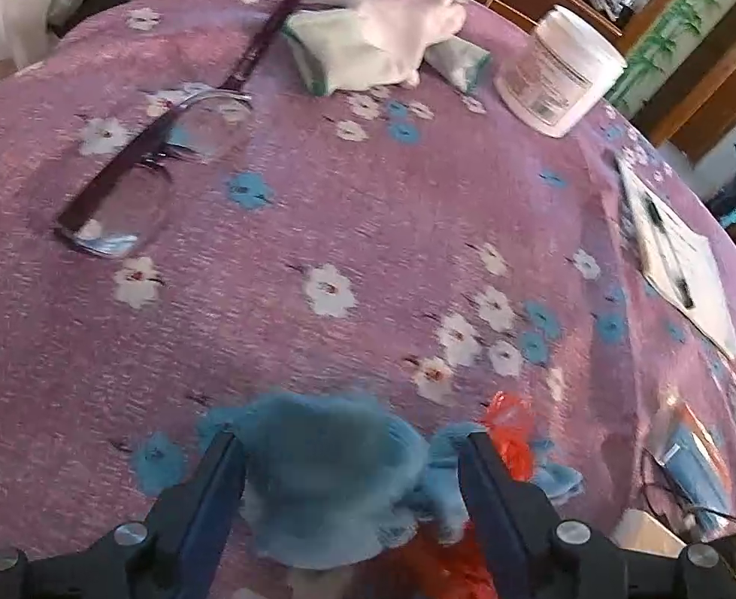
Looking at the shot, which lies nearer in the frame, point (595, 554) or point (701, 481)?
point (595, 554)

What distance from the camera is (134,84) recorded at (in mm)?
202

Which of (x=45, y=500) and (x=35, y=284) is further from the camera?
(x=35, y=284)

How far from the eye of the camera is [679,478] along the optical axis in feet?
0.71

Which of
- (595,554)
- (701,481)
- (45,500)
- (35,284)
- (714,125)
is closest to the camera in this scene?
(595,554)

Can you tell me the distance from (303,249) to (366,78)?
0.464 ft

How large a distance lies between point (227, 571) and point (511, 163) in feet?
1.05

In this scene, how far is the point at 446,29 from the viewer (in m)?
0.30

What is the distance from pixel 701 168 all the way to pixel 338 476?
17.801 ft

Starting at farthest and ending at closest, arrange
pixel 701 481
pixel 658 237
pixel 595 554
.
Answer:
pixel 658 237 → pixel 701 481 → pixel 595 554

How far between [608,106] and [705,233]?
218 mm

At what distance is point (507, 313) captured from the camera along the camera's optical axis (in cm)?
23.6

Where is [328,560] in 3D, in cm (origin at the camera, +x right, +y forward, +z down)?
(-1.1, 11.4, 7.3)

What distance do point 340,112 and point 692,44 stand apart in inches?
49.52

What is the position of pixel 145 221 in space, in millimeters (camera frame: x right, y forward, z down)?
(-90, 171, -32)

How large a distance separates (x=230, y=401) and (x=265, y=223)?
8.3cm

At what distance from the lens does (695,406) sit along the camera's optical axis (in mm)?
283

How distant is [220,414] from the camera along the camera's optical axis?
0.481ft

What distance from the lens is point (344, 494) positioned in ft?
0.37

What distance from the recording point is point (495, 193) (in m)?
0.30

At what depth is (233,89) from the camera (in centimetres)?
22.5

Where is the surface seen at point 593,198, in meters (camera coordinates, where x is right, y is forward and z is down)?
(0.197, 0.363, -0.090)
